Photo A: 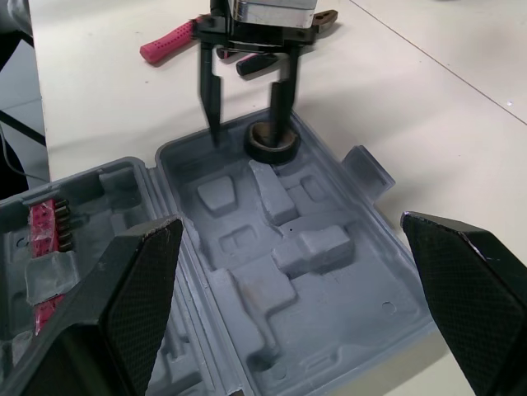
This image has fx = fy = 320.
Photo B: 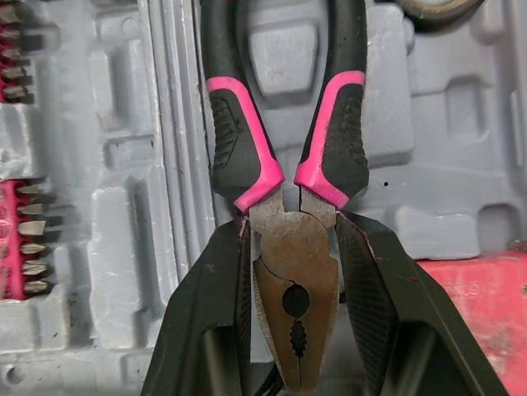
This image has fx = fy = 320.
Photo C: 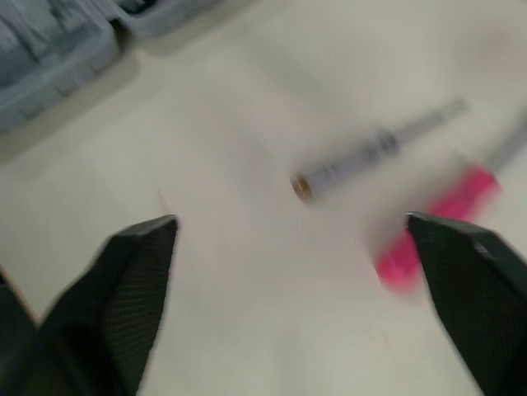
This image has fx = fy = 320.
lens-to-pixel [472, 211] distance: 18cm.
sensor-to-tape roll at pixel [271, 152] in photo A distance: 25cm.
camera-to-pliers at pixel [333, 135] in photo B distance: 10cm.
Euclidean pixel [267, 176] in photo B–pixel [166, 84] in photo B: 6cm.
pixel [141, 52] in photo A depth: 34cm.
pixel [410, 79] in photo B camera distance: 12cm.
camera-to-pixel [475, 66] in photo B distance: 12cm.
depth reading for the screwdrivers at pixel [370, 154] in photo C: 20cm.
